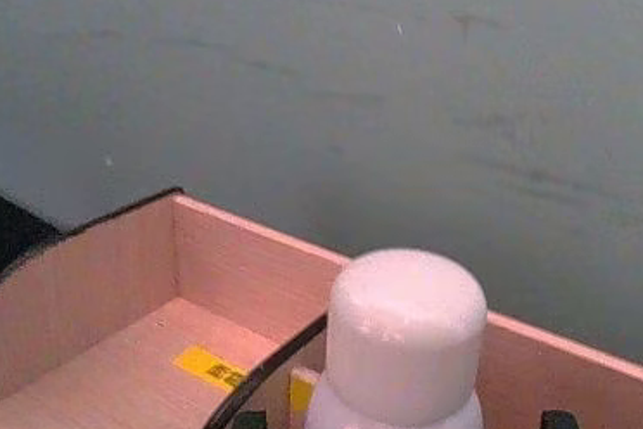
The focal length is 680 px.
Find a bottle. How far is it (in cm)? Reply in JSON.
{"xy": [394, 428], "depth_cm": 15.1}
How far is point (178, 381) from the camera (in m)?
0.28
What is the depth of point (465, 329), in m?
0.14
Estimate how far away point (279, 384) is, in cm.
22.1
